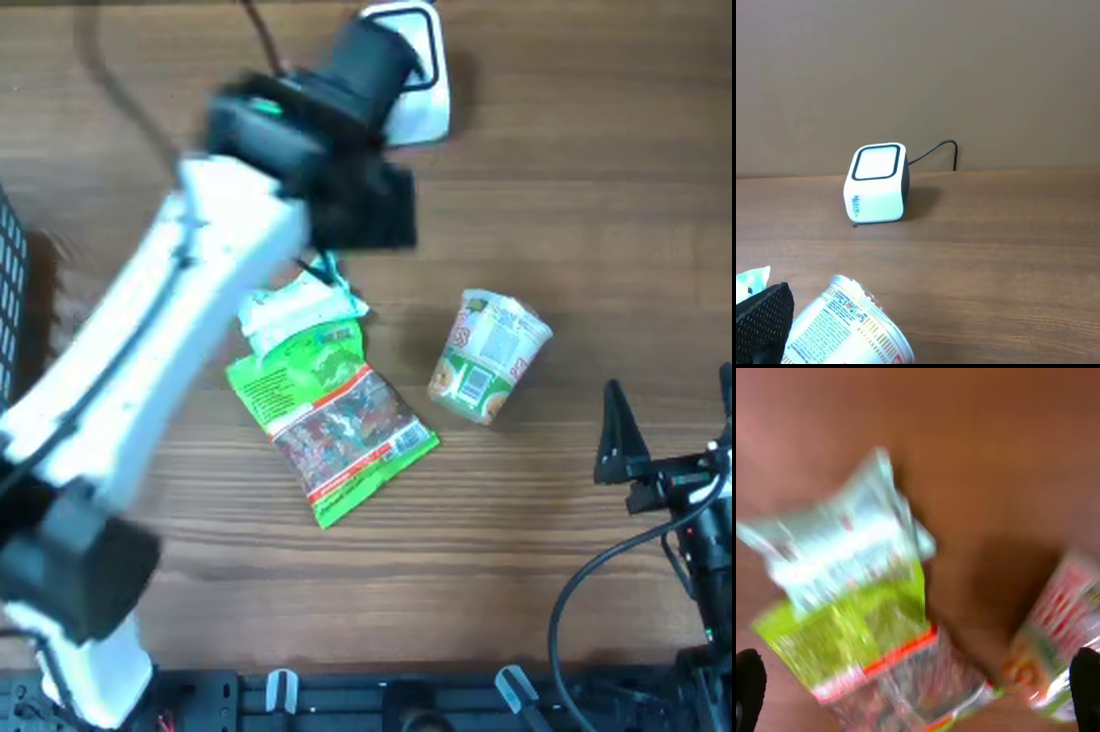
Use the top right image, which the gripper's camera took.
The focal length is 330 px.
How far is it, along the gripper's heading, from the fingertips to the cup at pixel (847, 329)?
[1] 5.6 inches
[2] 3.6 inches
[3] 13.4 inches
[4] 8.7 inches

[2]

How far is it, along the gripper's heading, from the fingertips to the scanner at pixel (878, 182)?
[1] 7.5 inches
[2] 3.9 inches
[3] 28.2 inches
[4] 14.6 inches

[4]

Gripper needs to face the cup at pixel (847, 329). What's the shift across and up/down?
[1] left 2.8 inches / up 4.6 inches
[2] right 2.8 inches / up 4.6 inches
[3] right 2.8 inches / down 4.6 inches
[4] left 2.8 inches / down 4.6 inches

[4]

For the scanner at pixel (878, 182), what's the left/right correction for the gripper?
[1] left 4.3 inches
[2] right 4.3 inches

[1]

